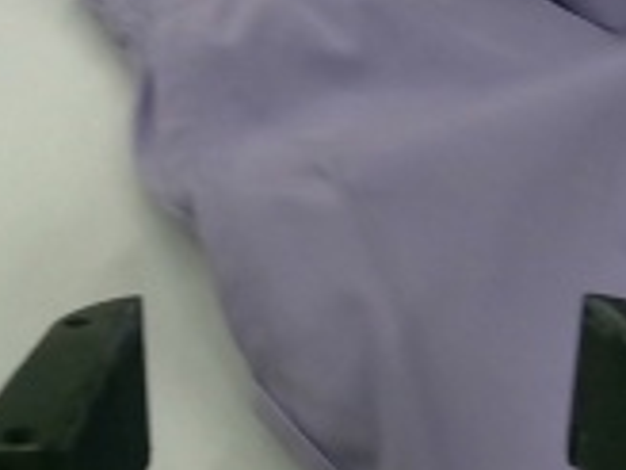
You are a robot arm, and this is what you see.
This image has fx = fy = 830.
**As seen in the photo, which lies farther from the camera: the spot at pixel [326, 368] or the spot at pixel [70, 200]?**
the spot at pixel [70, 200]

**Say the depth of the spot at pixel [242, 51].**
204 millimetres

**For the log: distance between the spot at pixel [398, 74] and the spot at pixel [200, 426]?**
97 millimetres

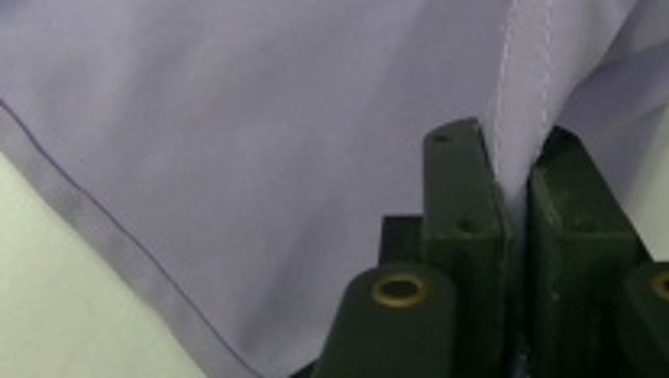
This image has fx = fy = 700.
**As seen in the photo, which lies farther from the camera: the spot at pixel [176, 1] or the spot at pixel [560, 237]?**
the spot at pixel [176, 1]

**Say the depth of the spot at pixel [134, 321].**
144 millimetres

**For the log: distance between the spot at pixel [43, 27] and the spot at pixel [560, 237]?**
135 millimetres

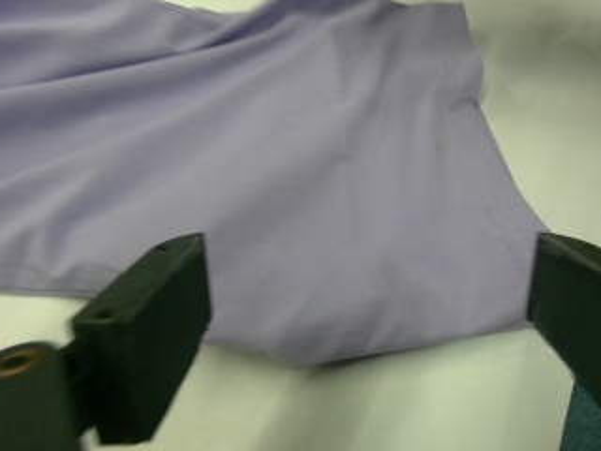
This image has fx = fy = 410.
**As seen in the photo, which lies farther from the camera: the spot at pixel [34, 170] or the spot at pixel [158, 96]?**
the spot at pixel [158, 96]

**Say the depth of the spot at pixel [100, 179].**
185 millimetres

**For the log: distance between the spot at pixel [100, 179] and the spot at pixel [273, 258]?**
85 millimetres

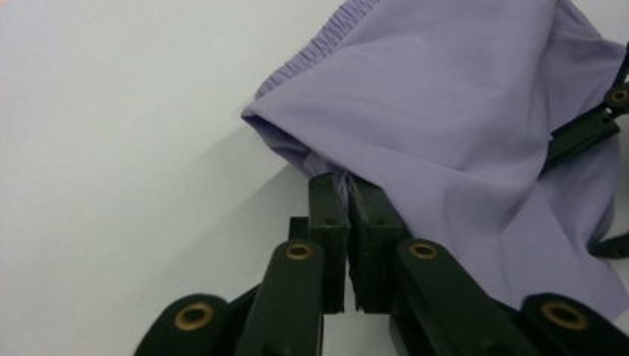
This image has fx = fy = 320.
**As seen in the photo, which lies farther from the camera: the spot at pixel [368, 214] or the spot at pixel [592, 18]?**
the spot at pixel [592, 18]

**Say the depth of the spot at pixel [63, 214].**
170 millimetres

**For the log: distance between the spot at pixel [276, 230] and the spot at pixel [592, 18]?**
293 millimetres

